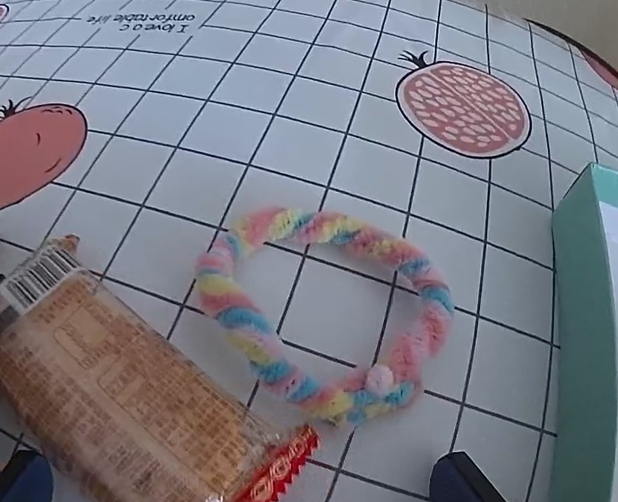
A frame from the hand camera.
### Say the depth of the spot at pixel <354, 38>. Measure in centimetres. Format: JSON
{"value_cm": 21.6}

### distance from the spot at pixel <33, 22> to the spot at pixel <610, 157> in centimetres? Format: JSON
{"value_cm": 33.4}

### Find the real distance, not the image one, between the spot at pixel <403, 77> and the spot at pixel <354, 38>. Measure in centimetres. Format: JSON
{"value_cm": 3.7}

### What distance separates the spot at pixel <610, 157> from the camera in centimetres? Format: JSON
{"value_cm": 19.2}

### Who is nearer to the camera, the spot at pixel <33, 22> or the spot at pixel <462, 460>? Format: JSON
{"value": "spot at pixel <462, 460>"}

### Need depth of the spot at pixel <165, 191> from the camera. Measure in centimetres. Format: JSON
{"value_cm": 15.6}

